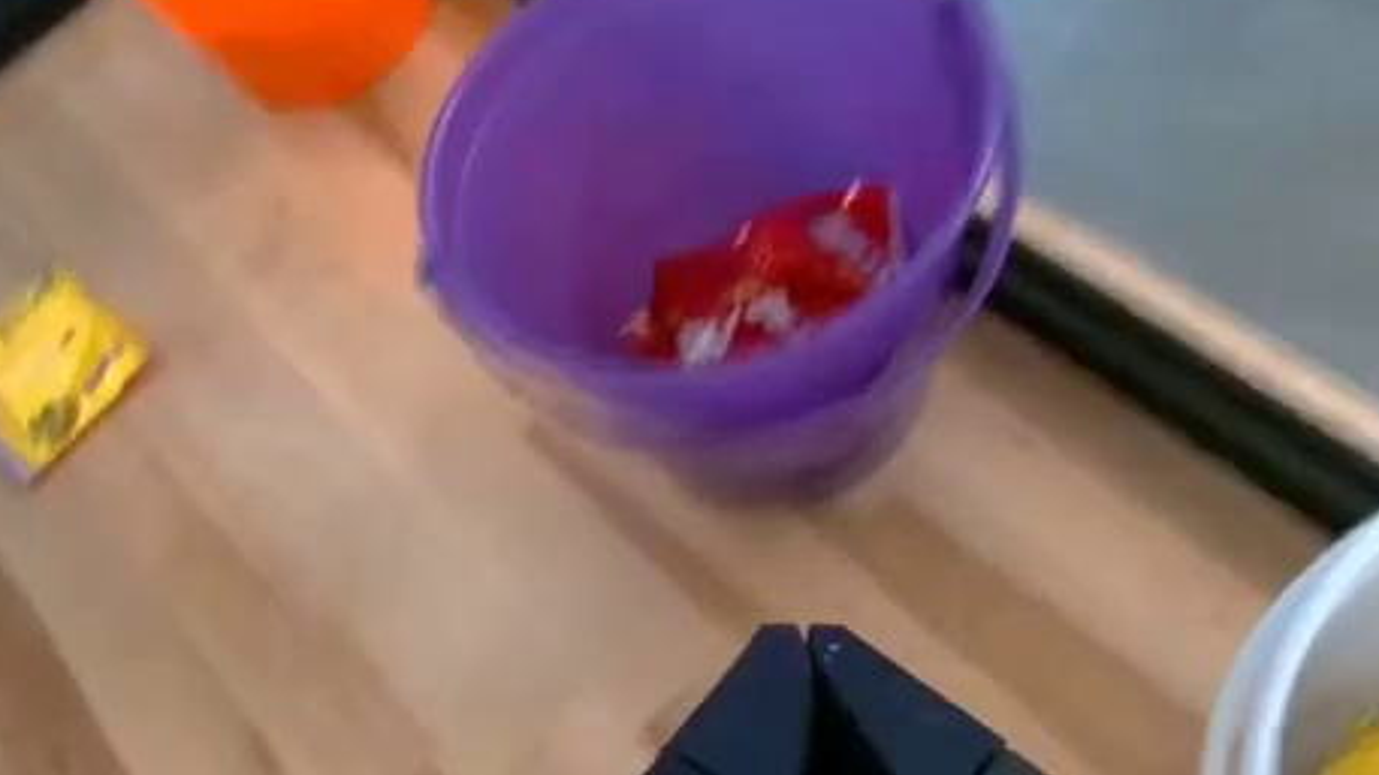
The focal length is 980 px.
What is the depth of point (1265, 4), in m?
1.393
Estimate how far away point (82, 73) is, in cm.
49.9
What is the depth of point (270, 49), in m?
0.416
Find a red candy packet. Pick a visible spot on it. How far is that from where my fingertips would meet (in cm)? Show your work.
Where the fingertips would meet: pixel (817, 666), depth ≈ 10.9 cm
Red candy packet: pixel (752, 291), depth ≈ 31.6 cm
Forward = object depth - fingertip depth = 31.6 - 10.9 = 20.7 cm
Right of the fingertips ≈ -0.1 cm
Down from the fingertips ≈ -8.6 cm
Straight-line distance = √(forward² + right² + down²) = √(20.7² + (-0.1)² + (-8.6)²) = 22.4 cm
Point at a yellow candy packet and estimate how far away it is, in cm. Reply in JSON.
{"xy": [49, 363], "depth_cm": 40.9}
